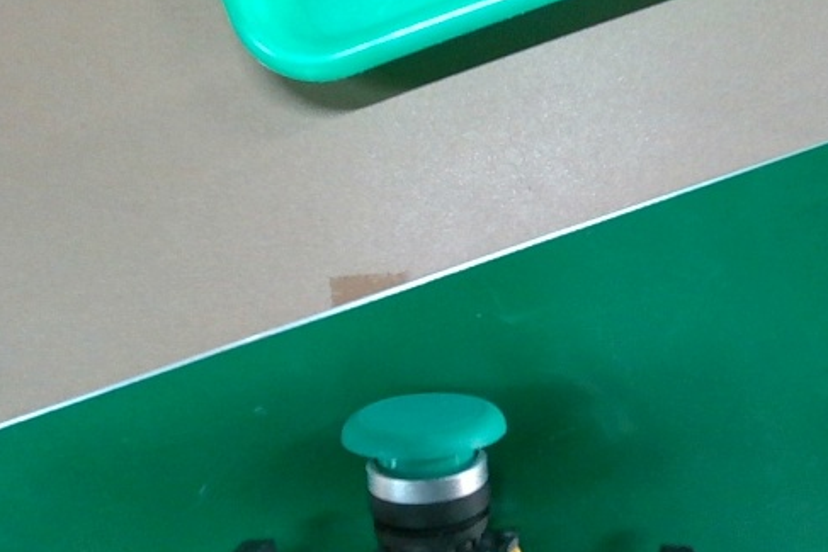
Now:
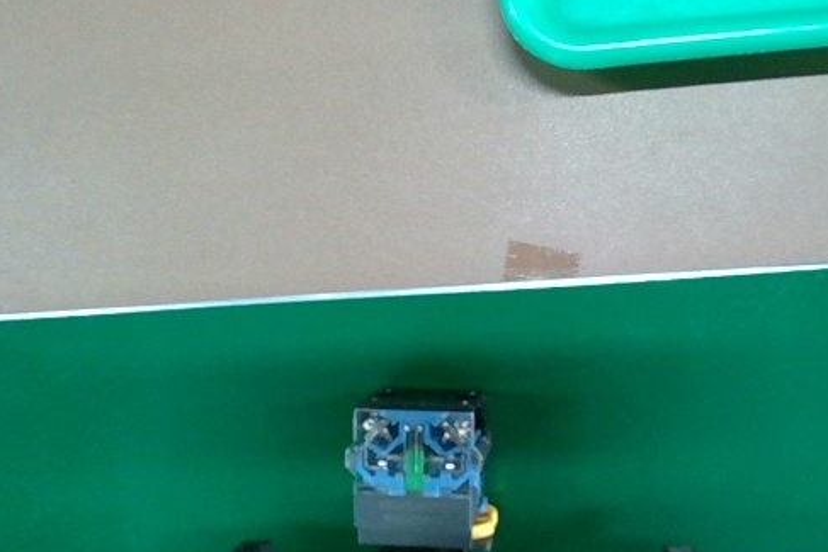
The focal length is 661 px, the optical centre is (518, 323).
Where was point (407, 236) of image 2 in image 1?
[220, 303]
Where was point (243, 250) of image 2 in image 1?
[48, 365]
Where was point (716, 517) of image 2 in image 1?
[591, 513]
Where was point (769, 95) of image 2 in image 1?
[553, 57]
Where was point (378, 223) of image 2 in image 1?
[185, 297]
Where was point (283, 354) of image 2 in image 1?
[66, 470]
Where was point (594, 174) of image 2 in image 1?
[398, 184]
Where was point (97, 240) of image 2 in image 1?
out of view
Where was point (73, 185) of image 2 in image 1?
out of view
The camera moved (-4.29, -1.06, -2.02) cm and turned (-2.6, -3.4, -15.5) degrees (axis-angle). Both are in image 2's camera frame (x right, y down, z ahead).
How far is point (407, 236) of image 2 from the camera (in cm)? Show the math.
In image 1: (220, 303)
Lens distortion: small
Without the rotation = (220, 303) rotated by (2.6, 3.4, 15.5) degrees = (284, 202)
Parallax in x = 284 - 407 = -123 px
Pixels from centre = 284 - 518 = -234 px
Depth = (focal length · move right - pixels from centre · move ahead) / parallax = (661 · (-4.29) - (-234) · (-2.02)) / (-123) = (-2835.69 - 472.68) / (-123) = -3308.37 / (-123) = 26.9 cm
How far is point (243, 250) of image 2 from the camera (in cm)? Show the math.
In image 1: (48, 365)
Lens distortion: small
Without the rotation = (48, 365) rotated by (2.6, 3.4, 15.5) degrees = (113, 217)
Parallax in x = 113 - 243 = -130 px
Pixels from centre = 113 - 518 = -405 px
Depth = (focal length · move right - pixels from centre · move ahead) / parallax = (661 · (-4.29) - (-405) · (-2.02)) / (-130) = (-2835.69 - 818.1) / (-130) = -3653.79 / (-130) = 28.1 cm
